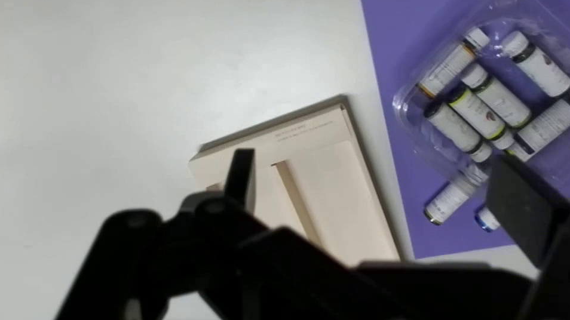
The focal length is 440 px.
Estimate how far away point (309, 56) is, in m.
0.46
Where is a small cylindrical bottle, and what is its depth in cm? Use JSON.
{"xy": [526, 54], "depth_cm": 41.5}
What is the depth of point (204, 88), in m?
0.48
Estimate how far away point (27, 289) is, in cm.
61.1
